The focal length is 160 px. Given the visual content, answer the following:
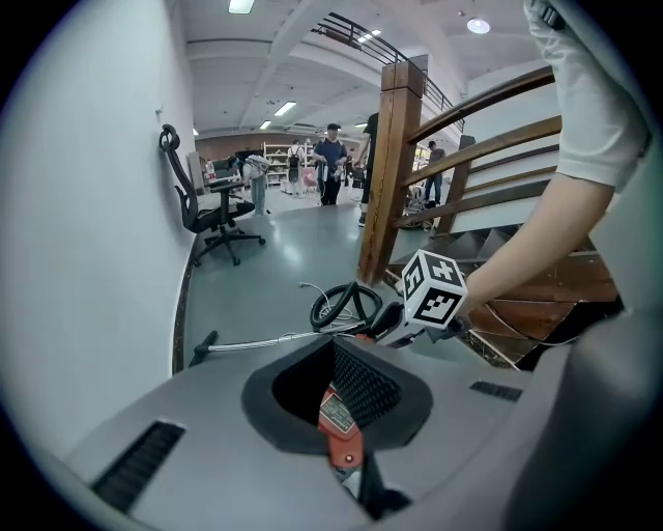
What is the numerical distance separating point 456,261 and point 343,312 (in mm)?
685

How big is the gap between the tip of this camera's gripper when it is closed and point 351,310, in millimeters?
849

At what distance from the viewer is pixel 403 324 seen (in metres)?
0.234

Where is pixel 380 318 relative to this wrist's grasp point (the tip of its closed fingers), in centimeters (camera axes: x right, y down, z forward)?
(9.1, 5.8, 18.6)

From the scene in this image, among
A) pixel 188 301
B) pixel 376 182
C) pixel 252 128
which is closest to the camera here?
pixel 376 182

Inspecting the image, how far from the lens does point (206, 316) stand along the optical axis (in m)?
0.778

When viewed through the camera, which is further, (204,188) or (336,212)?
(336,212)

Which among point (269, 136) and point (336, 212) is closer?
point (336, 212)

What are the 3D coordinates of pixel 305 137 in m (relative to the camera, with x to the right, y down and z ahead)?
(-1.090, -5.222, 5.428)

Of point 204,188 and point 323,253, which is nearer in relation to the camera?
point 323,253

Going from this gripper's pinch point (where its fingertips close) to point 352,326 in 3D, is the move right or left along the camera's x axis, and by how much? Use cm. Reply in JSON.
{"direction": "right", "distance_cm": 10.5}

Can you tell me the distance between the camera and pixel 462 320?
0.214m

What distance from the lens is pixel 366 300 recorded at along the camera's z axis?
97.5cm

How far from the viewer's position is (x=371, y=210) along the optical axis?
2.810ft

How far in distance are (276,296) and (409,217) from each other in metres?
0.925

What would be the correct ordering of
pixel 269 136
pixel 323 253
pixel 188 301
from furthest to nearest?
pixel 269 136 → pixel 323 253 → pixel 188 301

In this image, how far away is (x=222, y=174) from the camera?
3.566m

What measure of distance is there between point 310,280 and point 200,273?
955 millimetres

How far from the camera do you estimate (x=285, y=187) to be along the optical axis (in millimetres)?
5080

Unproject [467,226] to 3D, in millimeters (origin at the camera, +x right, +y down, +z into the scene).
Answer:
(1628, -437, 1499)

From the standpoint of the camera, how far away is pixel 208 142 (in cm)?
392.0

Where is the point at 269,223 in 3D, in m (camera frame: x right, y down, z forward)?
(-0.856, -0.554, 2.064)

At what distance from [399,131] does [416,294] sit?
0.767 m

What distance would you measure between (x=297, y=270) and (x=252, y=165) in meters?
2.469

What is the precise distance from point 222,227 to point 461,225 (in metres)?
2.613

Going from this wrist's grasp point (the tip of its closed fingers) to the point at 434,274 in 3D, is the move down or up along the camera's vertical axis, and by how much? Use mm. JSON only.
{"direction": "up", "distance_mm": 39}

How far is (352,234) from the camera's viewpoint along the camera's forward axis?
1846mm
